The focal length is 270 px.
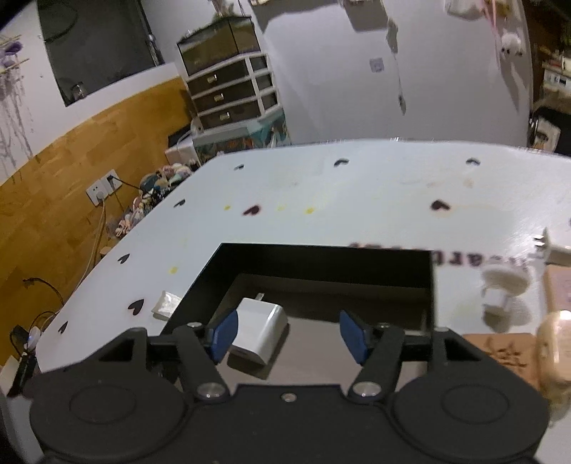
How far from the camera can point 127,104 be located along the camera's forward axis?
0.92 meters

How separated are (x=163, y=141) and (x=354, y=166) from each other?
3.573 feet

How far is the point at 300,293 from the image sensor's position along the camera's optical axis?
25.6 cm

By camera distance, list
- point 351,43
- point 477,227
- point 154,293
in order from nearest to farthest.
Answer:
point 477,227
point 154,293
point 351,43

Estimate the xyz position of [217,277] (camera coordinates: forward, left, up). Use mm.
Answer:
(249, 72, -29)

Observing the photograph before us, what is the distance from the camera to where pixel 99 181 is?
877mm

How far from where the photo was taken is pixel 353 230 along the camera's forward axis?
0.32m

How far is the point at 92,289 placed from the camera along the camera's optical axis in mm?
382

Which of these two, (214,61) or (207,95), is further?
(207,95)

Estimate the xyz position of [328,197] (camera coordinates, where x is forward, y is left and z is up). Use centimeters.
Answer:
(39.5, -5.5, 7.5)

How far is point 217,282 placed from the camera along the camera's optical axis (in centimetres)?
24.9

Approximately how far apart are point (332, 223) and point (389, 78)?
0.87 metres

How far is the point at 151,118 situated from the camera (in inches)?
41.42

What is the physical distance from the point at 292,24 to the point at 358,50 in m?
0.29

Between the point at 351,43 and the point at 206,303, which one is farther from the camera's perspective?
the point at 351,43

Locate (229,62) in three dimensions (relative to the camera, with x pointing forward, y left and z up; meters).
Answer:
(0.826, 0.241, 0.711)

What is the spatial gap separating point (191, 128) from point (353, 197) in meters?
1.17

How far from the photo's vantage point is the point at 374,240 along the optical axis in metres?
0.30

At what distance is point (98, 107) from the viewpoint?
0.80m

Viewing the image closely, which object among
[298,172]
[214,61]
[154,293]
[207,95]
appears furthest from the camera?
[207,95]

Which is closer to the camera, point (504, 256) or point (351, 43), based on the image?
point (504, 256)

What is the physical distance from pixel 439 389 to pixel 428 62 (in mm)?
1099

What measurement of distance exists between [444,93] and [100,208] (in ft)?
4.81
